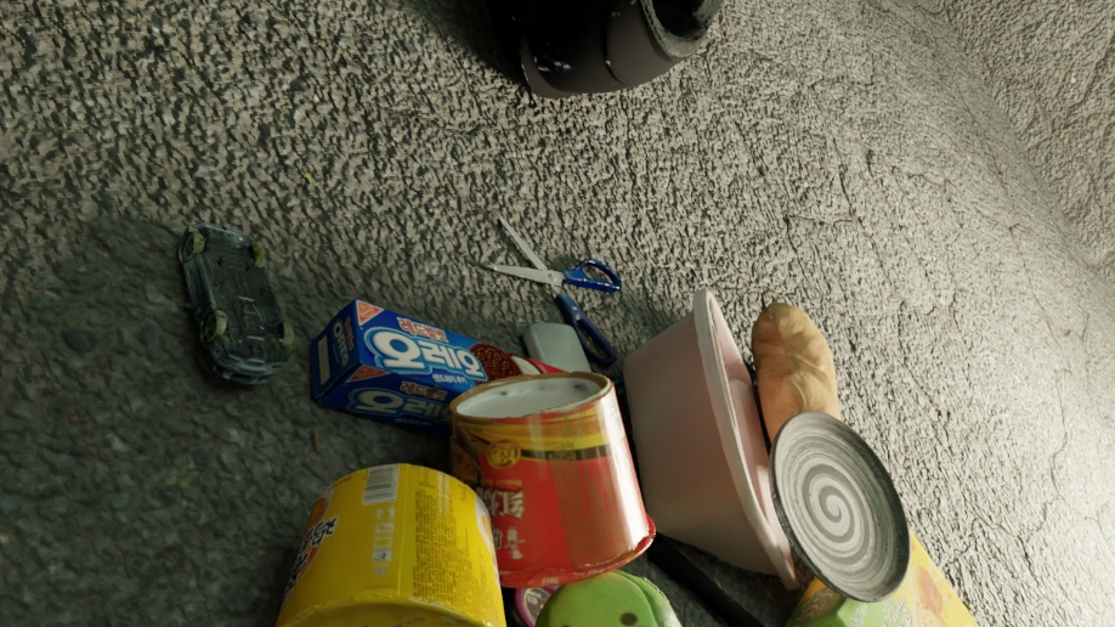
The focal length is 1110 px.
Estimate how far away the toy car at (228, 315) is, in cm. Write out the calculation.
Endpoints: (206, 224), (259, 384)
Actual span ≈ 10.8 cm
Apparent span = √((259 - 206)² + (384 - 224)²) = 169 px
Depth = focal length · actual span / apparent span = 1110 · 10.8 / 169 = 70.9 cm
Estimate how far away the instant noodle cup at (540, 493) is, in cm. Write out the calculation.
Endpoints: (514, 375), (575, 582)
Actual span ≈ 14.2 cm
Apparent span = √((575 - 514)² + (582 - 375)²) = 216 px
Depth = focal length · actual span / apparent span = 1110 · 14.2 / 216 = 73.0 cm
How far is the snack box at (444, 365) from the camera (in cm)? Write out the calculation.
Endpoints: (351, 302), (559, 372)
Actual span ≈ 15.8 cm
Apparent span = √((559 - 351)² + (372 - 302)²) = 219 px
Depth = focal length · actual span / apparent span = 1110 · 15.8 / 219 = 80.1 cm
